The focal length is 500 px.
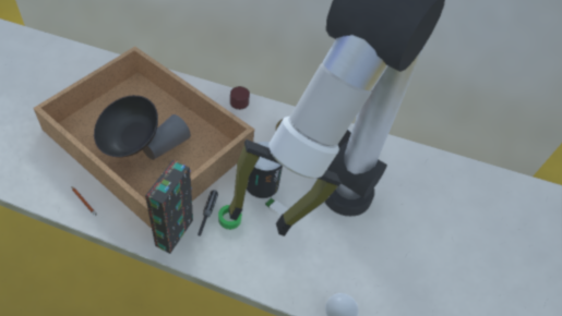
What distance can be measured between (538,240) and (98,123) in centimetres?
94.7

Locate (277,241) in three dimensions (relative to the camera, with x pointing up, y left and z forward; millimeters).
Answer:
(-169, 9, 1003)

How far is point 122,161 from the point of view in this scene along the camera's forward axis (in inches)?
42.45

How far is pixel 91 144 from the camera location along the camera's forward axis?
1.099 metres

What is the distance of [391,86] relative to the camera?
0.790 m

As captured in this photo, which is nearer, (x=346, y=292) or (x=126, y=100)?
(x=346, y=292)

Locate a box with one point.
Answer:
[170,206]

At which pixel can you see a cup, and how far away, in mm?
(168, 136), 1065 mm

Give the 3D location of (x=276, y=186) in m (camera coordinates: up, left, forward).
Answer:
(-0.061, 0.012, 1.049)

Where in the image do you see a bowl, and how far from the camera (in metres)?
(126, 126), 1.071 metres

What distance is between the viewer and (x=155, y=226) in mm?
891

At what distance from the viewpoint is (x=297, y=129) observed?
0.568m

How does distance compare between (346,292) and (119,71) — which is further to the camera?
(119,71)

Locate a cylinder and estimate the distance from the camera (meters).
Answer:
[239,97], 1.195 meters

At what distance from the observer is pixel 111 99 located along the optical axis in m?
1.192

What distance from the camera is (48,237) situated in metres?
1.865

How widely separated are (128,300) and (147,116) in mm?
960

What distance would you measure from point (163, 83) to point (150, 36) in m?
0.312

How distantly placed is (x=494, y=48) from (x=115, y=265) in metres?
1.441

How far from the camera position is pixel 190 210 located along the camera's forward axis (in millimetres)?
966
